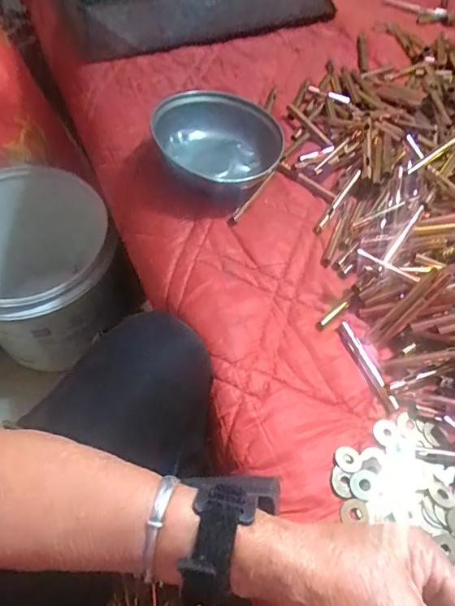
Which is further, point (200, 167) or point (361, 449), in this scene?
point (200, 167)

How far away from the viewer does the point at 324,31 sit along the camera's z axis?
0.668 m

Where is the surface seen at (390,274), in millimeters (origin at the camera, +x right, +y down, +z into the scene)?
(153, -27, 431)

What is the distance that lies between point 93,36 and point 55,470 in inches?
19.18

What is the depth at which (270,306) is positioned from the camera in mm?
438

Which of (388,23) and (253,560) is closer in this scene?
(253,560)

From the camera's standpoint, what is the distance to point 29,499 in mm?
259

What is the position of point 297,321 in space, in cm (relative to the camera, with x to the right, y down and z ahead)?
(6.6, 1.7, 43.2)

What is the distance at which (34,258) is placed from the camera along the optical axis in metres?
0.875

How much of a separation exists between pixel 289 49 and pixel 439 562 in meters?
0.625

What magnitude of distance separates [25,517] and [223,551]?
112 millimetres

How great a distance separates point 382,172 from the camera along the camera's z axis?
0.502 meters

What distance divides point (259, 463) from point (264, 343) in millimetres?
104

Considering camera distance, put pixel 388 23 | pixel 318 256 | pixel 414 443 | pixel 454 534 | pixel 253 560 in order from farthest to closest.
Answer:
1. pixel 388 23
2. pixel 318 256
3. pixel 414 443
4. pixel 454 534
5. pixel 253 560

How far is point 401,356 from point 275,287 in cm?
13.1

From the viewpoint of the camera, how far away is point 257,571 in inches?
9.68

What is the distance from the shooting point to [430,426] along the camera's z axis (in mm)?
386

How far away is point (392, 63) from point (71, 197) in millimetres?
550

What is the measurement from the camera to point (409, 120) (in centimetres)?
57.7

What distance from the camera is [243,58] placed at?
0.620m

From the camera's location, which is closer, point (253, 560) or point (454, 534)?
point (253, 560)

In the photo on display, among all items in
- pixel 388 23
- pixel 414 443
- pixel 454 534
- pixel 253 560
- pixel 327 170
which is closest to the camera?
pixel 253 560

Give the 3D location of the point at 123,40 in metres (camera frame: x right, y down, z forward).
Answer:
(-0.129, -0.327, 0.572)
